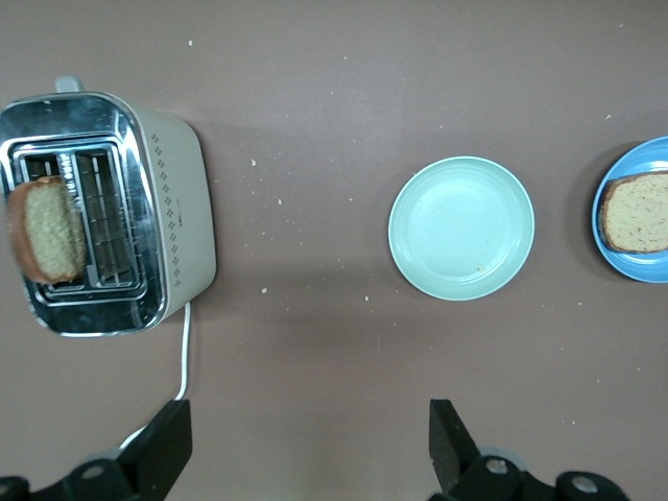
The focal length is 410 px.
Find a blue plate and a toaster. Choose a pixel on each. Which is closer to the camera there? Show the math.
Blue plate: pixel (460, 232), depth ~ 57.0 cm
Toaster: pixel (126, 159), depth ~ 39.3 cm
Compare the depths: 39.3 < 57.0
Answer: toaster
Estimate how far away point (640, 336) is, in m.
0.595
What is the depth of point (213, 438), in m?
0.653
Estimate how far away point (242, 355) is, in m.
0.623
